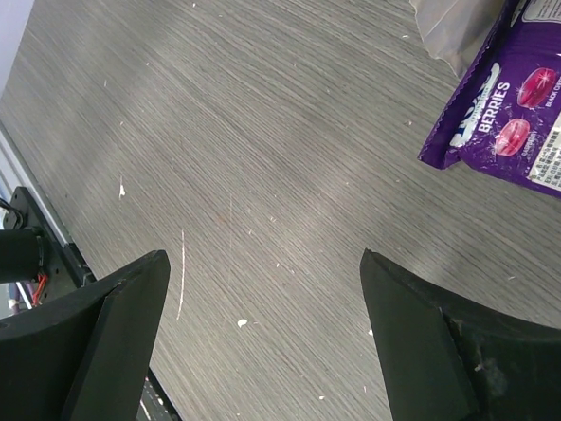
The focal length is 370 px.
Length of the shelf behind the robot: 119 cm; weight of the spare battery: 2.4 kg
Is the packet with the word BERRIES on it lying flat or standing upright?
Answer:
Lying flat
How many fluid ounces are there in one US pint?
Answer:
16 fluid ounces
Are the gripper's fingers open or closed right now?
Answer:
The gripper is open, with a wide gap between its two fingers.
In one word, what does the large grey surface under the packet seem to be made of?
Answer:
Wood
Which one's further back, the spot at <251, 301> or the spot at <552, 263>?
Answer:
The spot at <251, 301>.
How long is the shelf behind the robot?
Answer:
The shelf behind the robot is 119 cm long.
Measured from the camera, is the purple pouch near <511, 115> farther than the spot at <315, 128>?
Answer:
No.
